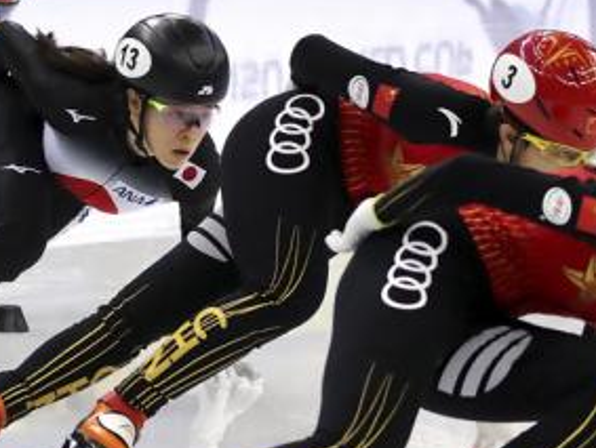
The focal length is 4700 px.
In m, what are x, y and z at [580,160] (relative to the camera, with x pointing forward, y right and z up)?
(8.60, 0.52, 0.12)

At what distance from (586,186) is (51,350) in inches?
85.8

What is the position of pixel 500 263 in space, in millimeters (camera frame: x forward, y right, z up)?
(7917, 340, -67)

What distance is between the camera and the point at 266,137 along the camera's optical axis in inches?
369

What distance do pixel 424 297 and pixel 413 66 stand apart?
12.5 m

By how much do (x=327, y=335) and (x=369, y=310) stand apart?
4.05 meters

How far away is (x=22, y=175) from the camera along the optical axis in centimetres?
1020

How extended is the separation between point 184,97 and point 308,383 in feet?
6.56

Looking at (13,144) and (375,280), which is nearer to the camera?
(375,280)

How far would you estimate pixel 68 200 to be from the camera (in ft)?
34.5

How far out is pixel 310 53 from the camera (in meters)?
9.29

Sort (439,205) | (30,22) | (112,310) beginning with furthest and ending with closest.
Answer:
(30,22) > (112,310) > (439,205)

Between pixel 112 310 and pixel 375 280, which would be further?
pixel 112 310

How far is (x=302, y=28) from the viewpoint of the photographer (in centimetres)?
2233

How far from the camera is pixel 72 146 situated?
10.1 m

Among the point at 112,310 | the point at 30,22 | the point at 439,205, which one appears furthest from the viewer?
the point at 30,22

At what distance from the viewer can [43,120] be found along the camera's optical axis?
10.3m

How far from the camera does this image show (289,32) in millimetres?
22027

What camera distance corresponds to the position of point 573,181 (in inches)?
293

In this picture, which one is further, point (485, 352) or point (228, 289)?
point (228, 289)

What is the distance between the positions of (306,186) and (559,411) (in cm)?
167

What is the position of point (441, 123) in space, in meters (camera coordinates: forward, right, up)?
(8.81, 0.27, 0.19)

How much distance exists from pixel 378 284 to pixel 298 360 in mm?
3596
